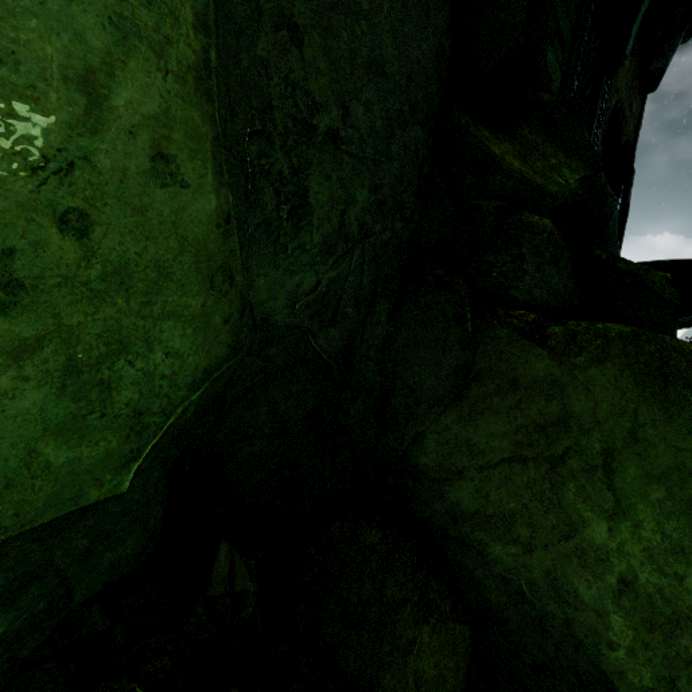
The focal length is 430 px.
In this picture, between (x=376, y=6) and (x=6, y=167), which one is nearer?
(x=6, y=167)

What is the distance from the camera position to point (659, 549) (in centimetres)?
290

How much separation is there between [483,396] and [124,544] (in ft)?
8.84

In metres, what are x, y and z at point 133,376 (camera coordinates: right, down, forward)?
(-0.84, 0.11, 1.76)

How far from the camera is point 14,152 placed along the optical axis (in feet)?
3.86

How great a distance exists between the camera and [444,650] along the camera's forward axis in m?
2.98

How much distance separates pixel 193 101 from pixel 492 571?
347 cm

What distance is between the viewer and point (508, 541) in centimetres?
321

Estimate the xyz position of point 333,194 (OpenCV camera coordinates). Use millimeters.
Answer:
(-93, -1163, 3196)

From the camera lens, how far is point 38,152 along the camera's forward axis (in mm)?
1210

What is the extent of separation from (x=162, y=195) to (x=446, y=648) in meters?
3.20

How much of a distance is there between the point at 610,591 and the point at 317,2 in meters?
4.29

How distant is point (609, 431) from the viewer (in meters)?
3.21

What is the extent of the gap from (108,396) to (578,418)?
10.4 feet

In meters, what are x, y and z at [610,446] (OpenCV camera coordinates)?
(1.95, 0.72, 3.17)

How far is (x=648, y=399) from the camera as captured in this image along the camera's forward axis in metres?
3.32

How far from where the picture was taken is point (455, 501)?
3425 mm

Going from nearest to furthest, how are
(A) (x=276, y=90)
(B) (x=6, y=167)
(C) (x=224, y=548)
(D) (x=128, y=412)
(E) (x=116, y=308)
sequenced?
1. (B) (x=6, y=167)
2. (E) (x=116, y=308)
3. (D) (x=128, y=412)
4. (A) (x=276, y=90)
5. (C) (x=224, y=548)

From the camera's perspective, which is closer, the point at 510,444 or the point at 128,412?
the point at 128,412

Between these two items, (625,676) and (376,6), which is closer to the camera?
(625,676)

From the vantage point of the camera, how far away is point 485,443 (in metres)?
3.44

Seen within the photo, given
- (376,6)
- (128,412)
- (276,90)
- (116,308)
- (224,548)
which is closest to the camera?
(116,308)

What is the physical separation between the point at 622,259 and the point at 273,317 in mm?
5957
